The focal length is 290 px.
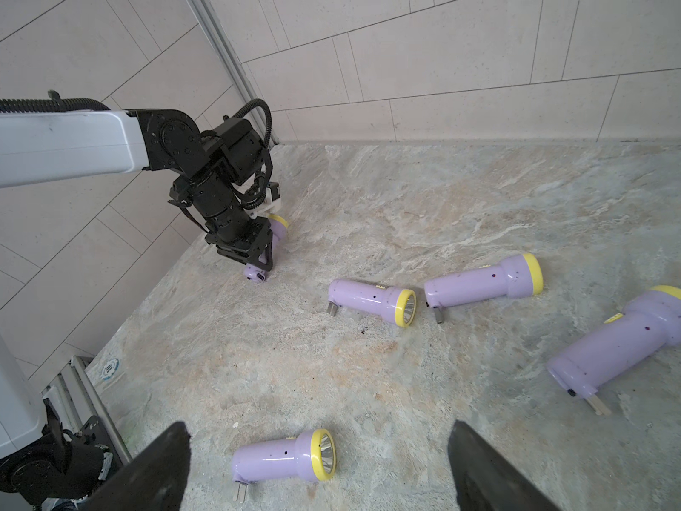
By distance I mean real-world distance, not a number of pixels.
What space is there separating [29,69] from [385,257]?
27.42 inches

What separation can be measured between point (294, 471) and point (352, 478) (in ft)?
0.213

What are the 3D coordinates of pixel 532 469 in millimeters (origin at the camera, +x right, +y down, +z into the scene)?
(175, 183, 270)

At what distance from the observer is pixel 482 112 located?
53.4 cm

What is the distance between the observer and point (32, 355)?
21.10 inches

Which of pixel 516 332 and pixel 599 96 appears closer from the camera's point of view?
pixel 516 332

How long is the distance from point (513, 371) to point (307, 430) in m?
0.248

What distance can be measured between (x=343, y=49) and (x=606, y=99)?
0.423m

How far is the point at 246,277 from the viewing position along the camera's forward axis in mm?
553

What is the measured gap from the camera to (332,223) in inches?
22.15

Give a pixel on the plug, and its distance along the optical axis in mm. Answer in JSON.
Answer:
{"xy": [259, 277], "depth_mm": 520}

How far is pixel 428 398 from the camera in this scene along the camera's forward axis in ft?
1.084

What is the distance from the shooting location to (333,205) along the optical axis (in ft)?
1.951

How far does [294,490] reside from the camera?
0.316 meters

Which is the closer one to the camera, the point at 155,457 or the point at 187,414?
the point at 155,457

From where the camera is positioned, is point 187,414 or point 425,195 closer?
point 187,414

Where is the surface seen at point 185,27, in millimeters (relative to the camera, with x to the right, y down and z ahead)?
(-362, -491, 658)

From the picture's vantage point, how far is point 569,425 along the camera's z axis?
28.2cm
